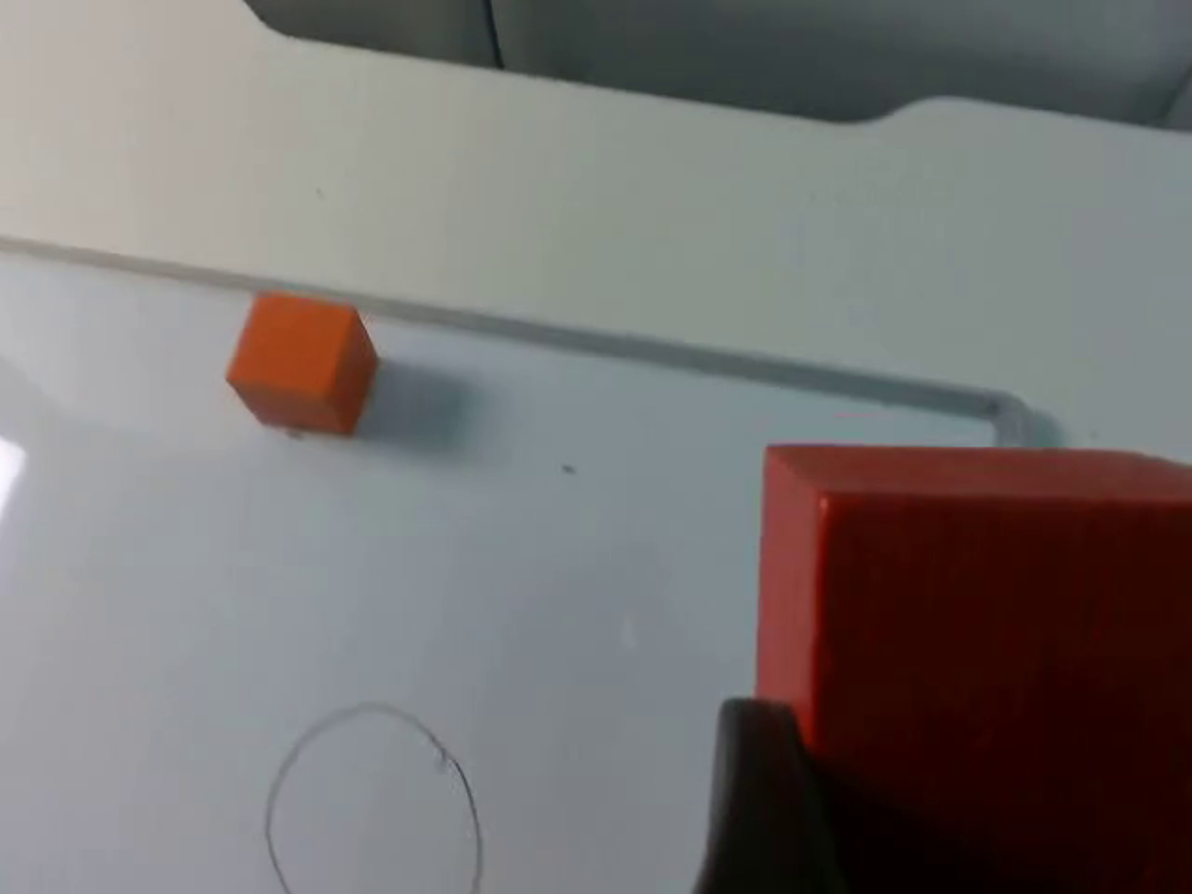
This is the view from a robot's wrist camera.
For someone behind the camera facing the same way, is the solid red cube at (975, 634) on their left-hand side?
No.
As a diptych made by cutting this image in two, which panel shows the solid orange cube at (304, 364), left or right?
Left.
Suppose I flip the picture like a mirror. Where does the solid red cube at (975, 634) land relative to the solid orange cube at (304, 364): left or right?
Left.
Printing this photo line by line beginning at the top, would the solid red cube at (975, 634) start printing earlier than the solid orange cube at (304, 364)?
No.
